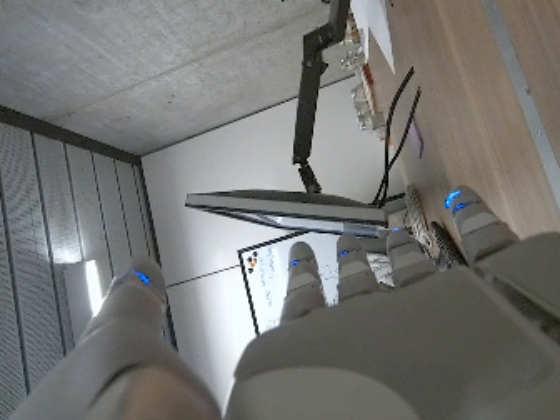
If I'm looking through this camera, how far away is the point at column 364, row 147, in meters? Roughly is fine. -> 2.2
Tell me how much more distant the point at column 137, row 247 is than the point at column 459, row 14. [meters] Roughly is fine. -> 2.0
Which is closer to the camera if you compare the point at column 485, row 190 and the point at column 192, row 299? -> point at column 485, row 190
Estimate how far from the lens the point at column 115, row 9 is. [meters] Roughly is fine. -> 1.3
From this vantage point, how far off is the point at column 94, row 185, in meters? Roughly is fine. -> 2.1
